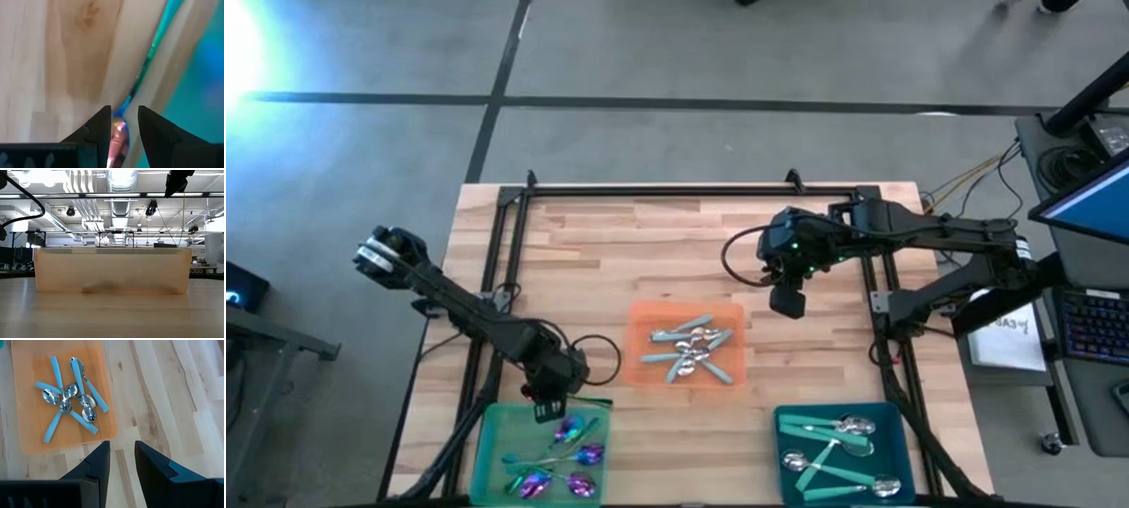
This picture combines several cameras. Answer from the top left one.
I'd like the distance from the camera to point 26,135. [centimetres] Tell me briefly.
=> The distance from the camera to point 26,135 is 11.1 centimetres.
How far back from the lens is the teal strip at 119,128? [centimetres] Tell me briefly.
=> Seen from the camera, the teal strip at 119,128 lies at a depth of 12.9 centimetres.
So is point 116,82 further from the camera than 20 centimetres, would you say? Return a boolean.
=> false
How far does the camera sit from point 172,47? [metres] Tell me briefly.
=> The camera sees point 172,47 at a depth of 0.110 metres.
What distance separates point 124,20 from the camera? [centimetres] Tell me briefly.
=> Seen from the camera, point 124,20 lies at a depth of 9.4 centimetres.
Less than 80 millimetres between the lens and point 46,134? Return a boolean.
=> false
